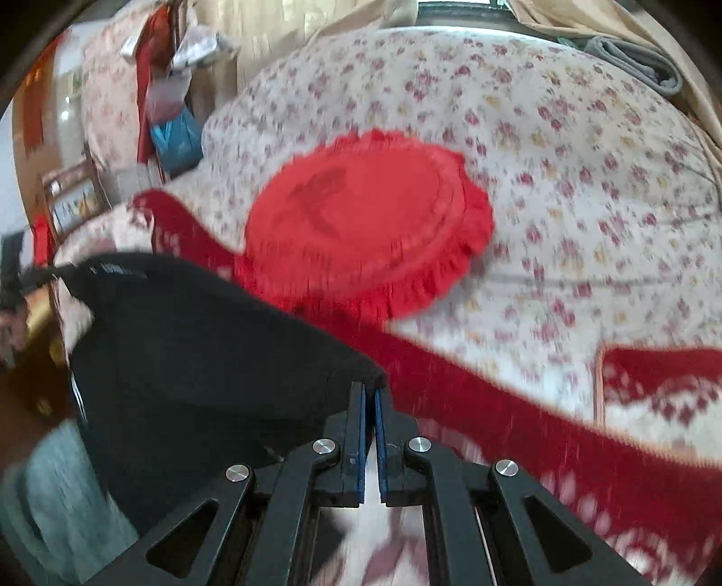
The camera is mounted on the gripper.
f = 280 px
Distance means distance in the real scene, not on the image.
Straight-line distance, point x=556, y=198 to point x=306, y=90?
~59.4 cm
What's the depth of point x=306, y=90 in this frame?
Somewhere near 49.2 cm.
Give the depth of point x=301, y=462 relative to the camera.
About 7.1 cm.
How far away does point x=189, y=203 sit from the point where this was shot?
Maybe 59.2 cm.
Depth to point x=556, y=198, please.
34.7 cm.
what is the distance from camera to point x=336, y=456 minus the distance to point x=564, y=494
-7.9 cm, approximately.
